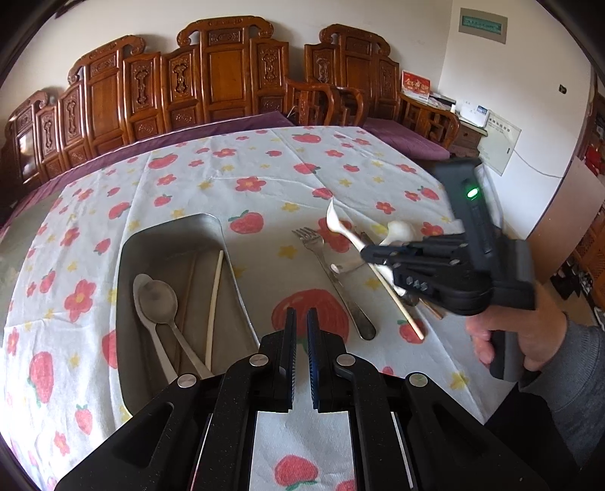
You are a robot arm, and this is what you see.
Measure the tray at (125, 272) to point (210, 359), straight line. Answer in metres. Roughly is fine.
0.13

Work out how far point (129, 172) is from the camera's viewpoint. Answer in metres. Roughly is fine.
0.43

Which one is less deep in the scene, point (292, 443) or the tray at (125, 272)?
point (292, 443)

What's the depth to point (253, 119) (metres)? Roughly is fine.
1.02

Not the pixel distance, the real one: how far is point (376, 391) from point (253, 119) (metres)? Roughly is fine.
1.24

